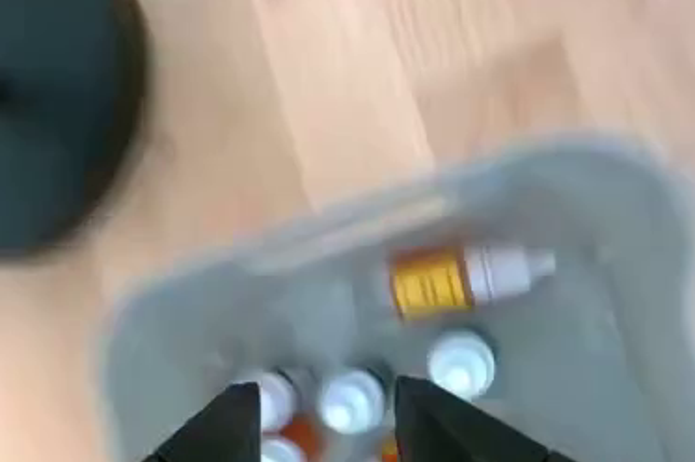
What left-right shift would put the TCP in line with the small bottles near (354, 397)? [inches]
right 0.6
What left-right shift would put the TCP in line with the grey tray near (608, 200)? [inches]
right 3.4
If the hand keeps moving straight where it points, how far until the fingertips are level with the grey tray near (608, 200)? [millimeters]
73
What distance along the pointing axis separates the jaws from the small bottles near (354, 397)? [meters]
0.065
